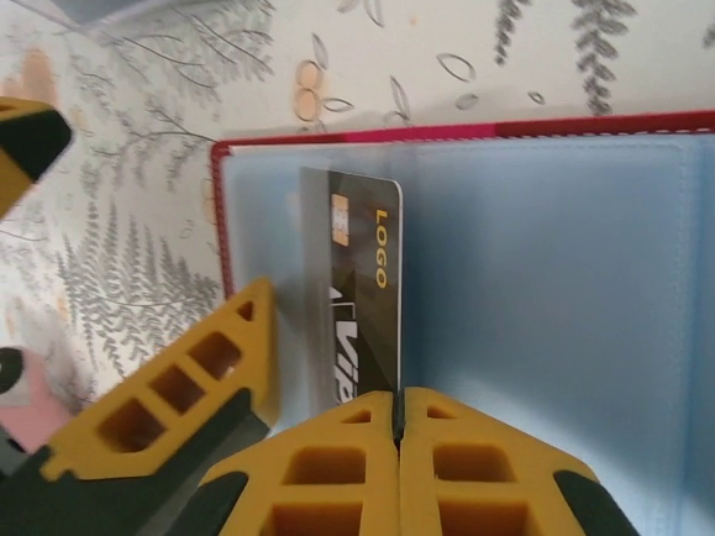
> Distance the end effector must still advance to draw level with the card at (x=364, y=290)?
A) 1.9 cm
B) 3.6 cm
A)
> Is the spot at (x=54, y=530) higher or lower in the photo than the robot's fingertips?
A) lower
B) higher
A)
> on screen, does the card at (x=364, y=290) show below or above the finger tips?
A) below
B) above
B)
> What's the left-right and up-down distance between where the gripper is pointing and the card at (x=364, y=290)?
0.7 cm to the left, then 1.6 cm up
